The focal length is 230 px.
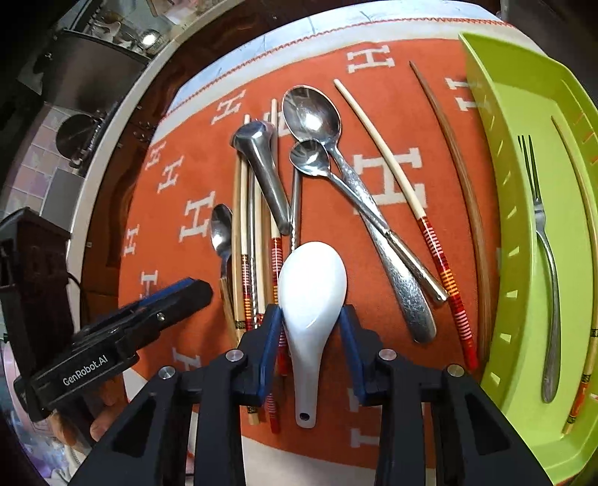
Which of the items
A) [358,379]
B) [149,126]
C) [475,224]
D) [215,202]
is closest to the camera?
[358,379]

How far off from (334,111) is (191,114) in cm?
25.6

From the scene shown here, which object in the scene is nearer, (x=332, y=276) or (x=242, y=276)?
(x=332, y=276)

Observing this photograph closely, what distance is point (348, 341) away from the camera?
9.4cm

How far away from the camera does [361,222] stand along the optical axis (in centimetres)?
13.4

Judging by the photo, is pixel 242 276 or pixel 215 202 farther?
pixel 215 202

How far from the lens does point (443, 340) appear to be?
103 mm

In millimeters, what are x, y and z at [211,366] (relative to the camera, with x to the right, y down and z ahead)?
(-35, 40, 71)

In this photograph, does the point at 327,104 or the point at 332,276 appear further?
the point at 327,104

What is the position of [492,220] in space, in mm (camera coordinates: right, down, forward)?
(106, -21, 101)

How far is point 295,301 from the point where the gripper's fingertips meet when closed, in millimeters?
19

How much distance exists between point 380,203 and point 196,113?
1.009 feet

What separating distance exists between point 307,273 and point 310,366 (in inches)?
2.02

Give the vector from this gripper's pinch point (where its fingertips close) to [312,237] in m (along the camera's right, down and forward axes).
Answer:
(0.001, -0.048, 0.016)

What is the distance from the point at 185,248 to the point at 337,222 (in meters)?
0.149

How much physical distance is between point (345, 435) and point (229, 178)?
220 millimetres

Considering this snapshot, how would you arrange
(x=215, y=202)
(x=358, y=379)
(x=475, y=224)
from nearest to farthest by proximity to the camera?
(x=358, y=379) → (x=475, y=224) → (x=215, y=202)

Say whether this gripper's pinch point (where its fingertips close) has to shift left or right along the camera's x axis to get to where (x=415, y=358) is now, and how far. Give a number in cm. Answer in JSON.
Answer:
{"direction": "right", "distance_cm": 5.6}

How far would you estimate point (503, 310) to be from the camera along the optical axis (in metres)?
0.081

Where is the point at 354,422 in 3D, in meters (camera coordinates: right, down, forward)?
(0.028, 0.101, 0.111)

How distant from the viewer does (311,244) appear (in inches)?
5.32

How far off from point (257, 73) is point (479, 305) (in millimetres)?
330

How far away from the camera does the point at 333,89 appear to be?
0.164 m

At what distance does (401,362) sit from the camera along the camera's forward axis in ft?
0.240

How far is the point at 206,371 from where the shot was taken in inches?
2.69

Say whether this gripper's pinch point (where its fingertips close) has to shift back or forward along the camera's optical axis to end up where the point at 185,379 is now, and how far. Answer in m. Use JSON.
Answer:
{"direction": "back", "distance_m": 0.061}

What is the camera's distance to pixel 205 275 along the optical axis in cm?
18.0
